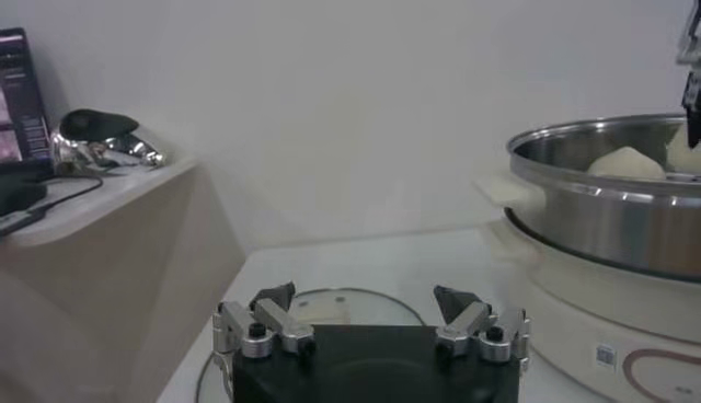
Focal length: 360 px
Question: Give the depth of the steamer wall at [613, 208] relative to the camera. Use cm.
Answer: 26.9

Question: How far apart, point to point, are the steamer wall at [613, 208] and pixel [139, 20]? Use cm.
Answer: 75.3

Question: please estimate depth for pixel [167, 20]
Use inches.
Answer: 24.7

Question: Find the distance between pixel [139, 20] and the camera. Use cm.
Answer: 63.1

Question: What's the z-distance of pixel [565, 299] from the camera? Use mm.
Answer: 335

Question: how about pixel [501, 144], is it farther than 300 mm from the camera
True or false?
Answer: True.

